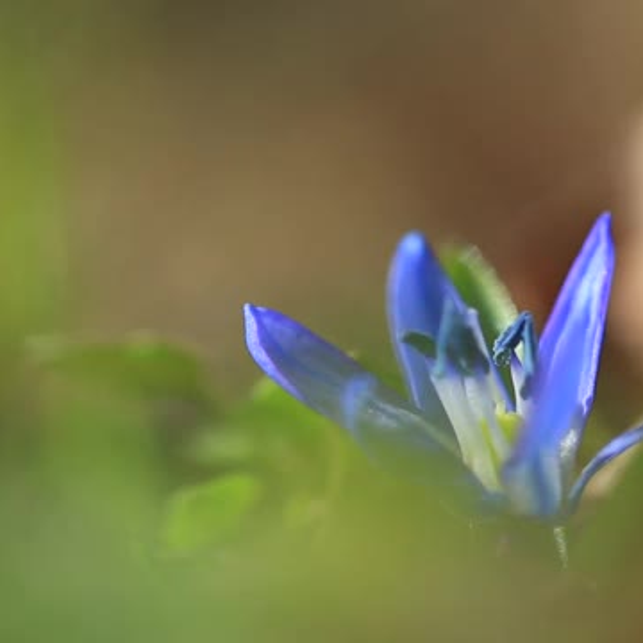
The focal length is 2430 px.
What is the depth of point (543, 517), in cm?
11.9
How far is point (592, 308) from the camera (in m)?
0.119
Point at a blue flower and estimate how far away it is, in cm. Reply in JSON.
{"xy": [465, 381], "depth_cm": 12.2}
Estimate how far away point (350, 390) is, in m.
0.118
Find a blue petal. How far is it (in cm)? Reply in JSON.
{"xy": [563, 377], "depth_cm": 11.6}
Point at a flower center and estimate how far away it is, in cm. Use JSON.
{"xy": [479, 386], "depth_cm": 12.2}
